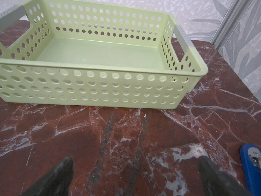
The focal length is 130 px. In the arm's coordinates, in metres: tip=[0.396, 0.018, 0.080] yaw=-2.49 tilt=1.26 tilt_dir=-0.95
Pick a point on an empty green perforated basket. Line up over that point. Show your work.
Empty green perforated basket: pixel (76, 85)
Going straight down, the gripper lands at: (125, 184)
Offset right in the image ≈ -0.072 m
Offset up in the image ≈ 0.089 m
Image right, in the arm's axes = (cos(yaw), sin(yaw)) = (cos(-2.49), sin(-2.49)) = (-0.795, -0.606)
Image up, in the arm's axes = (-sin(yaw), cos(yaw)) = (0.606, -0.795)
Move = offset right × image right + offset up × image up = -0.072 × (-0.795, -0.606) + 0.089 × (0.606, -0.795) = (0.111, -0.027) m
New position = tip + move = (0.396, 0.018) + (0.111, -0.027) = (0.507, -0.009) m
Distance to move = √(0.111² + (-0.027)²) = 0.114 m
Lined up before the move (within 0.02 m)? 0.114 ≥ 0.02, so no
